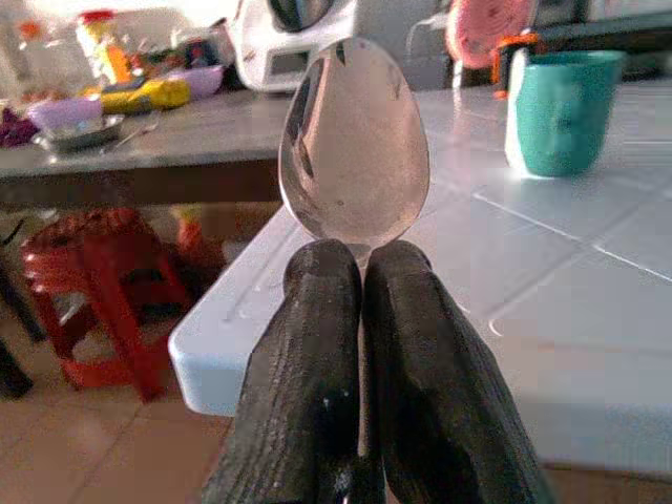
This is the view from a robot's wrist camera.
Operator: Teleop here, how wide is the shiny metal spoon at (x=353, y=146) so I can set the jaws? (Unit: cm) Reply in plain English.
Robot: About 4.6cm.
